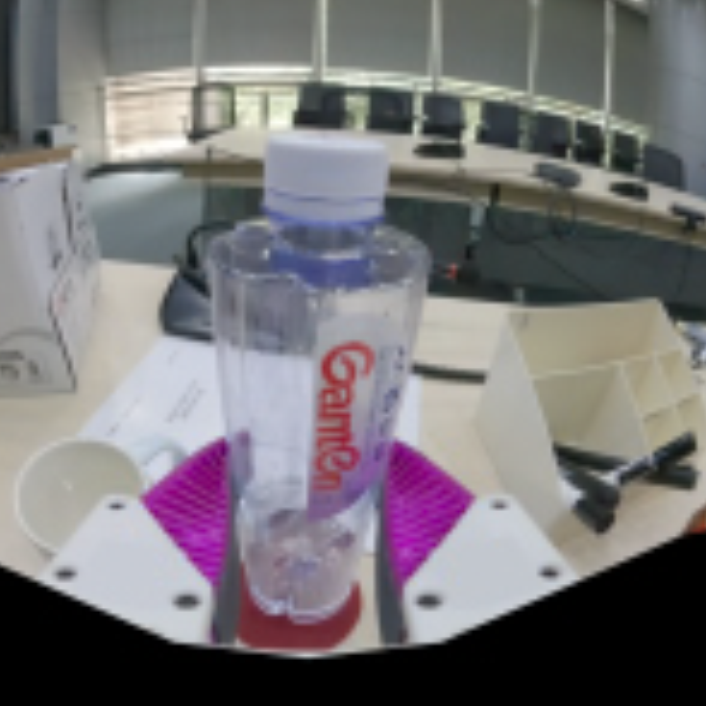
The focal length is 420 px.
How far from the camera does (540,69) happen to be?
156.87 inches

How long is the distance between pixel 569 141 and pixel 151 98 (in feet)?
16.597

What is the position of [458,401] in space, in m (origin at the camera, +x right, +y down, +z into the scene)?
(0.107, 0.051, 0.417)

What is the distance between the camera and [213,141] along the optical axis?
65.28 inches

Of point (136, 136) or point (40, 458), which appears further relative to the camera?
point (136, 136)

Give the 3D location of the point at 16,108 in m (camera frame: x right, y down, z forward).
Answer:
(-3.234, -2.206, 2.504)

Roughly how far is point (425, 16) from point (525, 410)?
5.019 m

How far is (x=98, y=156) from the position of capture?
380.5cm

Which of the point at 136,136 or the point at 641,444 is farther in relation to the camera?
the point at 136,136

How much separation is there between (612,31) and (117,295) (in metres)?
6.554

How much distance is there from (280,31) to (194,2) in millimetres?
1083

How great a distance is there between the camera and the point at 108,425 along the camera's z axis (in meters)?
0.336

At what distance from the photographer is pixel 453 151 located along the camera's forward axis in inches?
62.71

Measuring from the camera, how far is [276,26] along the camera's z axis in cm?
346.3

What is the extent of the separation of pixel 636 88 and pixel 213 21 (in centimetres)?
587.4

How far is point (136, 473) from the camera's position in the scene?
0.651 ft

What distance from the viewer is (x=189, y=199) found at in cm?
318.1

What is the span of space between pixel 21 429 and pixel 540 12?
5.925m

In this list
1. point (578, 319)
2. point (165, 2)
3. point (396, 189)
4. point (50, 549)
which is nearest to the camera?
point (50, 549)

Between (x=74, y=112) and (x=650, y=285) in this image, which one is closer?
(x=650, y=285)

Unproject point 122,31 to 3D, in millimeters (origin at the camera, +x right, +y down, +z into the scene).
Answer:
(-2589, -3556, 3146)

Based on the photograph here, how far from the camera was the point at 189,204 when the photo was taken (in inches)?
120.92

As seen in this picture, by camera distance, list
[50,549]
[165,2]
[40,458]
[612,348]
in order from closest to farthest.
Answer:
[50,549], [40,458], [612,348], [165,2]
